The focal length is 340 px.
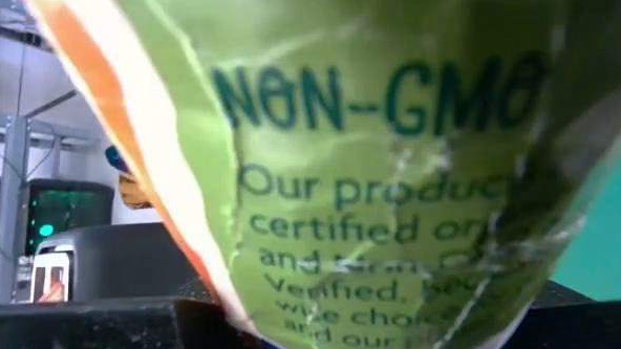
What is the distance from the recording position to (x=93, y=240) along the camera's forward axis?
328mm

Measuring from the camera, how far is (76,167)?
96.20 inches

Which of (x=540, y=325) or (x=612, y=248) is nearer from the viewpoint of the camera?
(x=540, y=325)

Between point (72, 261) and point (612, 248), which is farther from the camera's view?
point (72, 261)

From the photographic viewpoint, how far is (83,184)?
2.38 meters

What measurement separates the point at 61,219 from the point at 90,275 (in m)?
2.40

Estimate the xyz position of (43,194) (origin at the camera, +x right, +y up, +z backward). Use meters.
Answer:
(-1.673, -0.125, -2.172)

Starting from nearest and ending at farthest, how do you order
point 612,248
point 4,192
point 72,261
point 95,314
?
point 95,314 < point 612,248 < point 72,261 < point 4,192

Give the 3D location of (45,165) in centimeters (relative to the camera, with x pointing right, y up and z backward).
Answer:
(-177.2, 6.3, -231.9)

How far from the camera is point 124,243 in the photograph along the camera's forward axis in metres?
0.34

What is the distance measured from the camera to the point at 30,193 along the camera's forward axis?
212.9 cm

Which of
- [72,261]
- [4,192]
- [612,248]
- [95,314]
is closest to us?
[95,314]

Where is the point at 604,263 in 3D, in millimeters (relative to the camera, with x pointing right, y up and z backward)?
(196, -59, -216)

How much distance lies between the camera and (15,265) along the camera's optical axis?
2165mm

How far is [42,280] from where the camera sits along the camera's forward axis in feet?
1.13

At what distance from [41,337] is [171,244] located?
0.37m

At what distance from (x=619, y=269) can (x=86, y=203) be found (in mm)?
2742

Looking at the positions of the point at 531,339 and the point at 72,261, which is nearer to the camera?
the point at 531,339

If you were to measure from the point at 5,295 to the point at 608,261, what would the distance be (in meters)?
2.93

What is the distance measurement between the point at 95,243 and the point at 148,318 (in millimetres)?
349

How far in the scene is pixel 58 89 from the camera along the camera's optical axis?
2566mm

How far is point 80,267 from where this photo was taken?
0.31 m

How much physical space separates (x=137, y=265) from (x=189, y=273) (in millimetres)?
58
